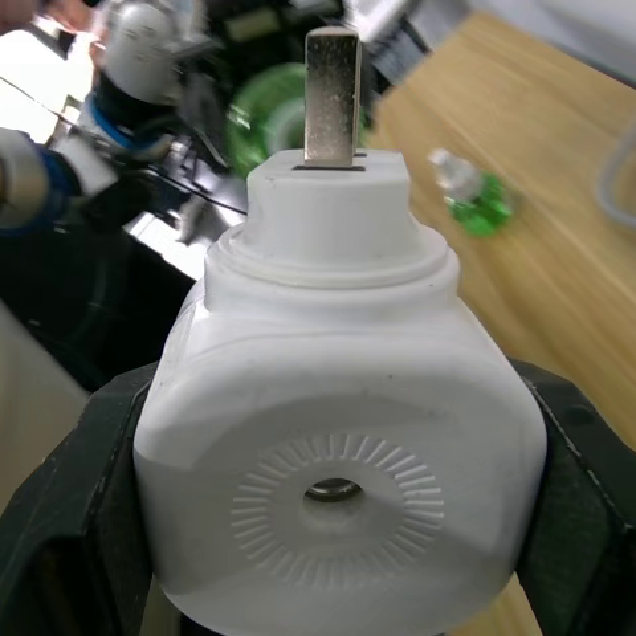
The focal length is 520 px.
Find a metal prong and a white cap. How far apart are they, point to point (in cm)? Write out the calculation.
Metal prong: at (333, 47), depth ~ 6.7 cm
White cap: at (456, 175), depth ~ 37.2 cm
Gap across the image ~ 14.1 cm
Depth gap = 37.2 - 6.7 = 30.5 cm
Distance = sqrt(gap across the image**2 + depth gap**2) = sqrt(14.1**2 + 30.5**2) = 33.6 cm
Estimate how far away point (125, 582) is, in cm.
6.5
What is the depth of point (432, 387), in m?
0.06
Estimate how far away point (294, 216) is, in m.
0.07
